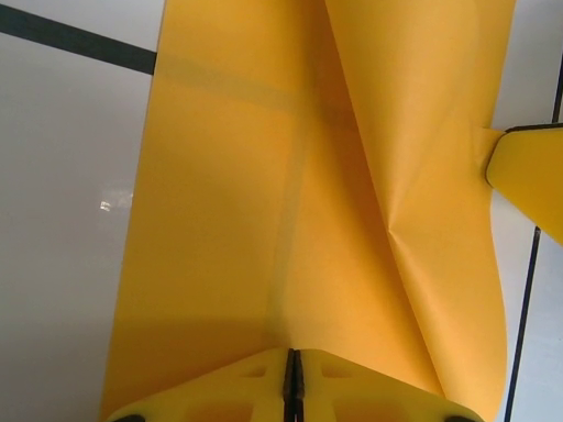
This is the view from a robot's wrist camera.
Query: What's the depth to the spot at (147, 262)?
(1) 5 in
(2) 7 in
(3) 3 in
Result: (3) 3 in
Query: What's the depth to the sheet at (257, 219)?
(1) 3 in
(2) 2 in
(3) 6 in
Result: (1) 3 in
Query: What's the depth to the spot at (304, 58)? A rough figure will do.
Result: 4 in
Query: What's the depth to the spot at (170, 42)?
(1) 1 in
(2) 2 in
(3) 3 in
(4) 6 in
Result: (3) 3 in
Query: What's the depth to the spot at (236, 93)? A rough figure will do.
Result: 3 in
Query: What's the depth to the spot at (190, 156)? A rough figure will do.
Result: 3 in
